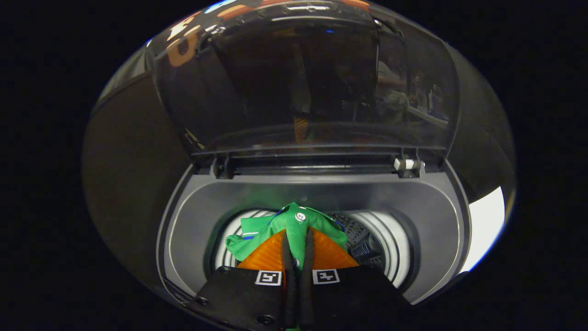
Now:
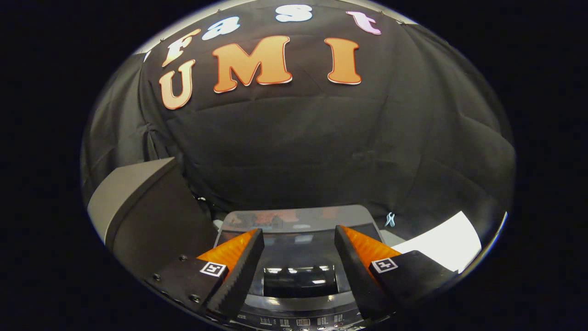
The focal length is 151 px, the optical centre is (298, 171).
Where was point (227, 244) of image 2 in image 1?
on the gripper
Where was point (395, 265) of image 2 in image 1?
on the gripper
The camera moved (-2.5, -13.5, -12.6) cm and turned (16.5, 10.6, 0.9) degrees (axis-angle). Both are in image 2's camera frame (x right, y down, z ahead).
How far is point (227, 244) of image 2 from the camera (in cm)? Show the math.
In image 1: it moves with the camera, so can't triangulate
Depth ≈ 10.7 cm
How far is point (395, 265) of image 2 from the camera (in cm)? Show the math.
In image 1: it moves with the camera, so can't triangulate
Depth ≈ 5.8 cm
